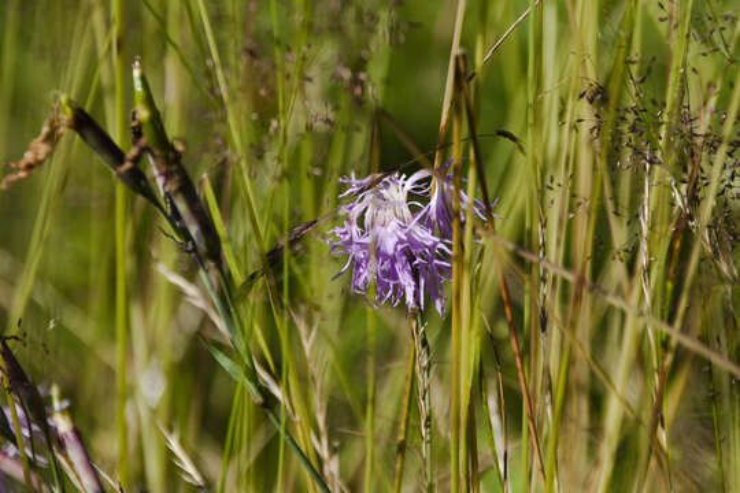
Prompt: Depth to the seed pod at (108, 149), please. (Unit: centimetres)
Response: Roughly 18.0 centimetres.

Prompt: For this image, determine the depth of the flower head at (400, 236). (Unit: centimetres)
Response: That's 22.6 centimetres.

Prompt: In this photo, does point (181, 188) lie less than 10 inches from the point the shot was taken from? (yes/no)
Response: Yes.

